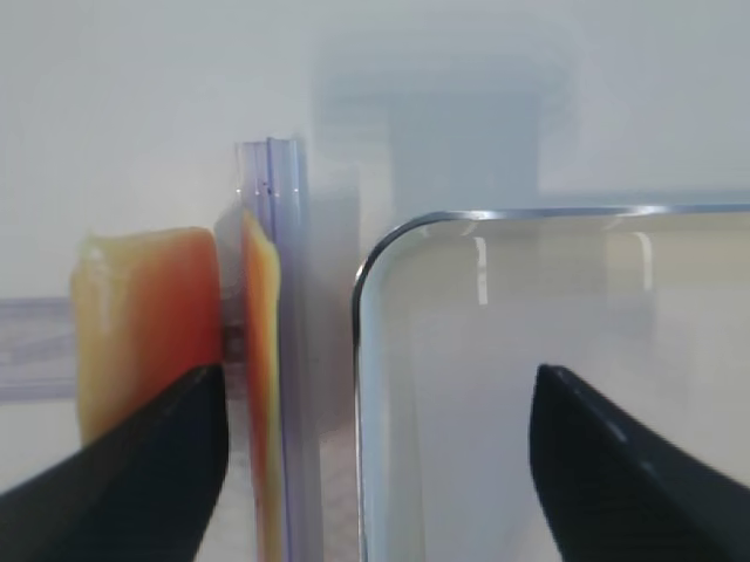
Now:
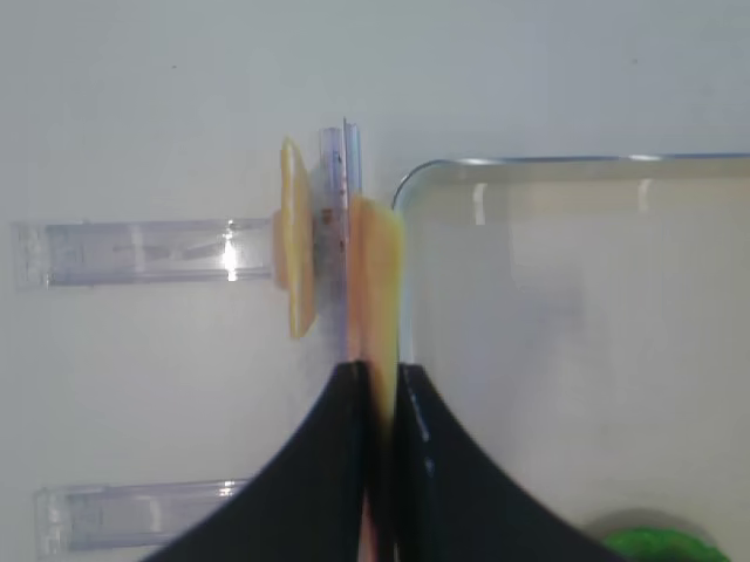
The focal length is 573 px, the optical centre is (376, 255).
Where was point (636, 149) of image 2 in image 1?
out of view
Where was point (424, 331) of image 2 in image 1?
[409, 467]
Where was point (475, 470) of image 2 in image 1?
on the gripper
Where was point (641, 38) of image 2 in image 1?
out of view
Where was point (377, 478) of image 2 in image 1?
on the gripper
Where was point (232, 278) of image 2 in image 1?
hidden
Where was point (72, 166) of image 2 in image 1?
out of view
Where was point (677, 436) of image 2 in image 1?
out of view
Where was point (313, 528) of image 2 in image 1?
on the gripper
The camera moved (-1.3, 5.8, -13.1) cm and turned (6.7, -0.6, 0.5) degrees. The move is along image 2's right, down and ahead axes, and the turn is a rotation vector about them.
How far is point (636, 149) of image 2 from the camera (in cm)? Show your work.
Same point in image 1: out of view, so can't triangulate
Estimated depth ≈ 33.0 cm
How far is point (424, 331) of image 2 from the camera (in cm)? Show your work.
Same point in image 1: (409, 467)
Lens distortion: small
Without the rotation = (409, 467) rotated by (-6.7, 0.6, -0.5) degrees = (419, 547)
Shift in y = 547 − 331 = 216 px
Pixels from centre = 547 − 255 = 292 px
Depth = (focal length × move down − pixels from centre × move ahead) / shift = (573 × 5.8 − 292 × (-13.1)) / 216 = (3323.4 − (-3825.2)) / 216 = 7148.6 / 216 = 33.1 cm
